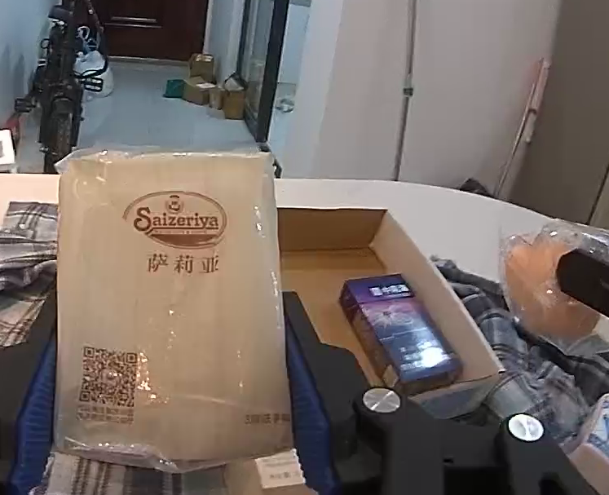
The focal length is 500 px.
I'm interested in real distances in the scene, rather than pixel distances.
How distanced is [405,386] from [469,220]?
0.335 metres

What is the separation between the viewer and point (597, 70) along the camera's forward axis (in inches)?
60.39

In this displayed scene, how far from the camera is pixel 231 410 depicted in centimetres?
9.5

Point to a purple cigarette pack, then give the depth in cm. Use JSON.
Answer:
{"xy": [398, 329], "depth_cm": 33.4}

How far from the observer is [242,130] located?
282.0cm

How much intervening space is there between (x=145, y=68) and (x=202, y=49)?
0.543 m

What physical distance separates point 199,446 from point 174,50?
4.198 metres

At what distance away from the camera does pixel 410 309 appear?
354 millimetres

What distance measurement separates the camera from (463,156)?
1850 mm

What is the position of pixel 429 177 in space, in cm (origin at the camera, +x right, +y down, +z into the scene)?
(47.7, -24.7, 184.6)

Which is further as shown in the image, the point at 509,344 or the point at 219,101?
the point at 219,101

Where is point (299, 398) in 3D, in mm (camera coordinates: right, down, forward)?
(0, 28, 92)

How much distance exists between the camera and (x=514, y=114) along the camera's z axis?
183.9 cm

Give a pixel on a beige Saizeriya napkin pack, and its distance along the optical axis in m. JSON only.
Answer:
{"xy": [171, 291], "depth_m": 0.100}

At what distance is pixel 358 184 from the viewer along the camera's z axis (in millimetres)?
604

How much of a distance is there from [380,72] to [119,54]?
2917 mm

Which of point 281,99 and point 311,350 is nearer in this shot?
point 311,350

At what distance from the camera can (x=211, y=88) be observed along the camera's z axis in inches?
119.56

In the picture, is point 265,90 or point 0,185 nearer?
point 0,185
